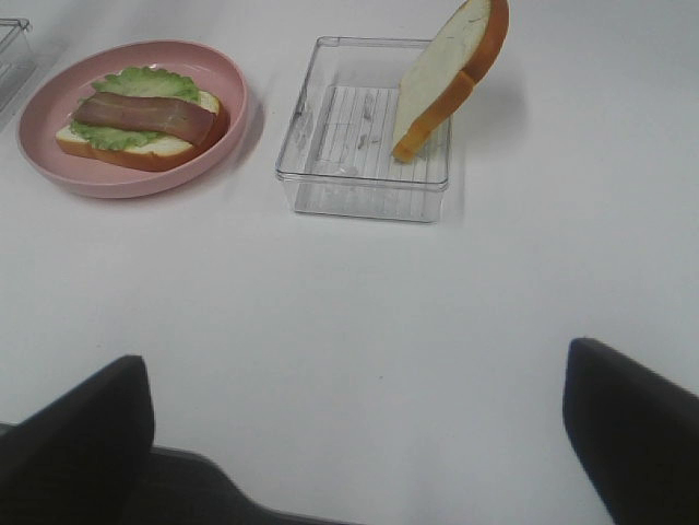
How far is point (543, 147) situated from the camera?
1.582ft

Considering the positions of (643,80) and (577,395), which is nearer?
(577,395)

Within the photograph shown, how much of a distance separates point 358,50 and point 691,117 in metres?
0.309

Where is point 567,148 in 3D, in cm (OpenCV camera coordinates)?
(19.0, -8.2, 48.0)

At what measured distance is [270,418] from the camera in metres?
0.345

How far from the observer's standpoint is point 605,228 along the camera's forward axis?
42.3cm

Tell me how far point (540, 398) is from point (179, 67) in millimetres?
458

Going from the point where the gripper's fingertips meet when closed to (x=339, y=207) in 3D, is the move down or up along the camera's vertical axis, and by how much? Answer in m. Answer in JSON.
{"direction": "up", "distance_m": 0.059}

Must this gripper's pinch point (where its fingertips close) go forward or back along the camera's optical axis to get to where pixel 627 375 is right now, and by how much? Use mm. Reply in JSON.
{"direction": "back", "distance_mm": 22}

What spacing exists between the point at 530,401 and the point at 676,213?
0.673ft

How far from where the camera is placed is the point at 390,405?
13.59 inches

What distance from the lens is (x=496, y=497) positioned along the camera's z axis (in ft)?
1.015

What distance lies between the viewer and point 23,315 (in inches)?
15.86

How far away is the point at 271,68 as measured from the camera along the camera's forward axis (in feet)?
1.895

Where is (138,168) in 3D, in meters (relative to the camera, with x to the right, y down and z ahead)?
(-0.185, -0.064, 0.480)

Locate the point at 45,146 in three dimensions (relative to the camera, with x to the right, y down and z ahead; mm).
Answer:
(-272, -86, 494)

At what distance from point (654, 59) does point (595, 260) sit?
10.83 inches

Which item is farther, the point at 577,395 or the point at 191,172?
the point at 191,172

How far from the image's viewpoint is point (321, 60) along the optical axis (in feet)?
1.730

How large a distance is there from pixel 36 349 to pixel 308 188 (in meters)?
0.223

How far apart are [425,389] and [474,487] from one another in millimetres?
62

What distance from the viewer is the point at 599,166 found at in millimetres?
464

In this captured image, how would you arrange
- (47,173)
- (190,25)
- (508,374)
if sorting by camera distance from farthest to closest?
(190,25) → (47,173) → (508,374)

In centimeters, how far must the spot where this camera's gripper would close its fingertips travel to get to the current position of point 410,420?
23.5

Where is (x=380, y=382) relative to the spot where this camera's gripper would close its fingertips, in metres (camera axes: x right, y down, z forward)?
(0.020, 0.060, 0.234)

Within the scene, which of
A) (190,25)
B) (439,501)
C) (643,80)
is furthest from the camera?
(190,25)

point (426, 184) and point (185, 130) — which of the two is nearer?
point (426, 184)
